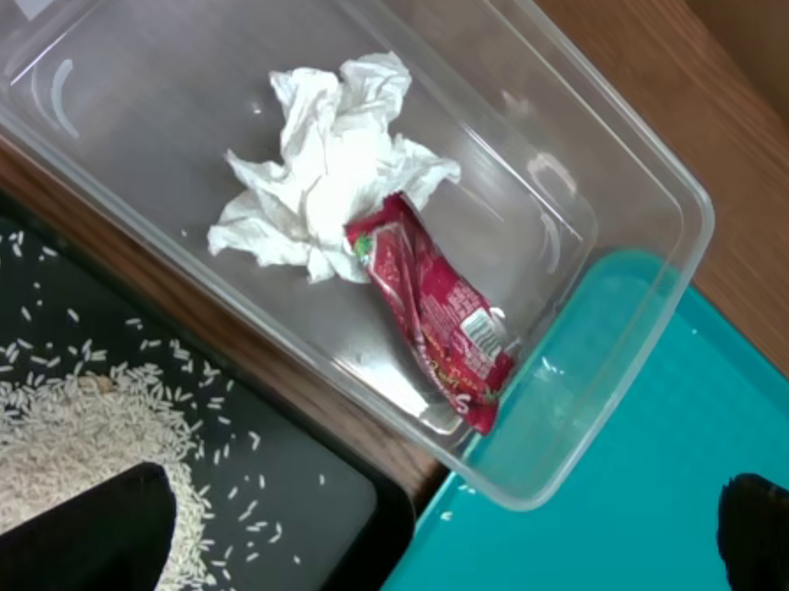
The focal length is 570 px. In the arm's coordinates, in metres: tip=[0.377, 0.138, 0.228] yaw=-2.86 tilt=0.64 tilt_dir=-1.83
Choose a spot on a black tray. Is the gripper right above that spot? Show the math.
Black tray: at (347, 518)
Going straight down, the gripper lands at: (292, 387)
Error right in the image ~ 0.032 m
Error up in the image ~ -0.072 m
Image right, in the arm's axes = (cos(yaw), sin(yaw)) = (cos(-2.86), sin(-2.86)) = (-0.961, -0.278)
Image up, in the arm's axes = (-sin(yaw), cos(yaw)) = (0.278, -0.961)
Move = error right * image right + error up * image up = 0.032 * (-0.961, -0.278) + (-0.072) * (0.278, -0.961) = (-0.051, 0.060) m
Target = tip + move = (0.377, 0.138) + (-0.051, 0.060) = (0.326, 0.198) m
Length of the move = sqrt((-0.051)**2 + 0.060**2) = 0.079 m
Lined up (within 0.02 m)? 0.079 >= 0.02, so no
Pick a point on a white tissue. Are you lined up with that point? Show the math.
White tissue: at (347, 166)
Going straight down, the gripper lands at: (292, 387)
Error right in the image ~ 0.016 m
Error up in the image ~ 0.110 m
Image right, in the arm's axes = (cos(yaw), sin(yaw)) = (cos(-2.86), sin(-2.86)) = (-0.961, -0.278)
Image up, in the arm's axes = (-sin(yaw), cos(yaw)) = (0.278, -0.961)
Move = error right * image right + error up * image up = 0.016 * (-0.961, -0.278) + 0.110 * (0.278, -0.961) = (0.015, -0.110) m
Target = tip + move = (0.377, 0.138) + (0.015, -0.110) = (0.392, 0.028) m
Length of the move = sqrt(0.015**2 + (-0.110)**2) = 0.111 m
Lined up (within 0.02 m)? 0.111 >= 0.02, so no
